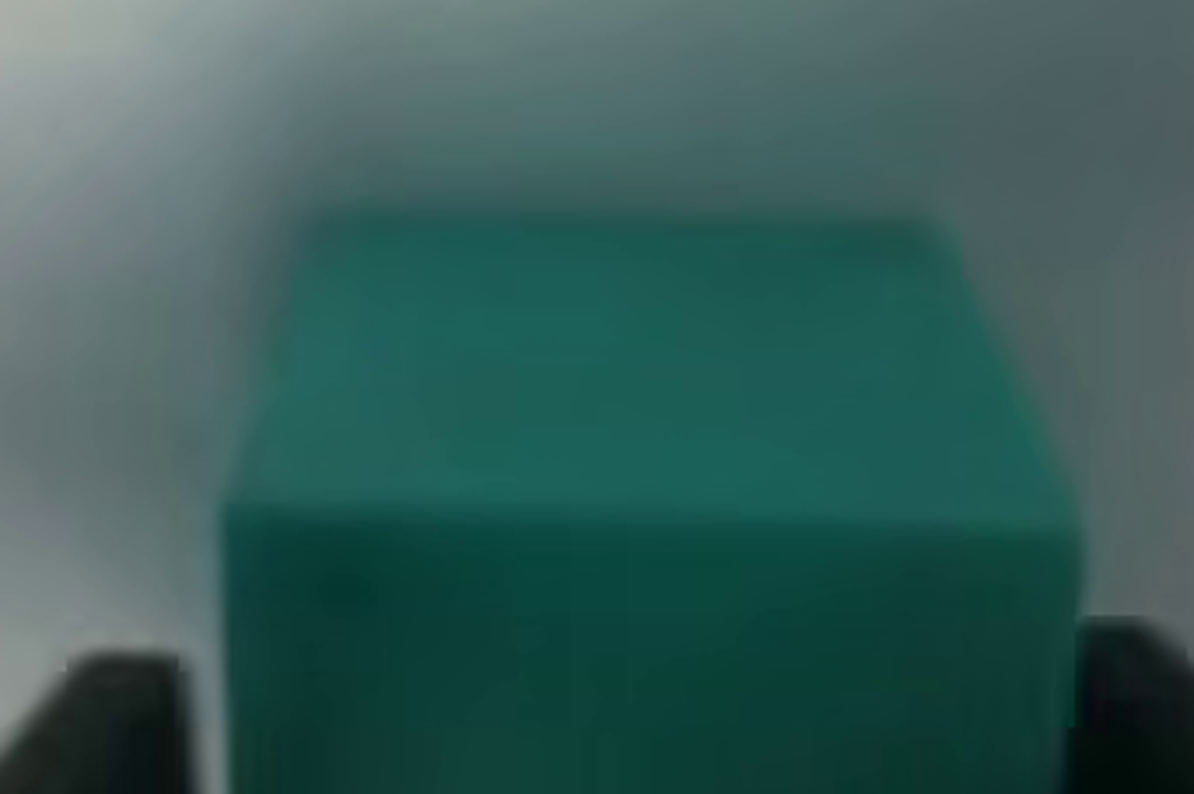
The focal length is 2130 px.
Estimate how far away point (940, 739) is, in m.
0.11
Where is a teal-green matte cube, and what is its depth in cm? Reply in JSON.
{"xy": [660, 554], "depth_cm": 10.2}
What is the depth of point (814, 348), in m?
0.12
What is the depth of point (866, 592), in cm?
10.3
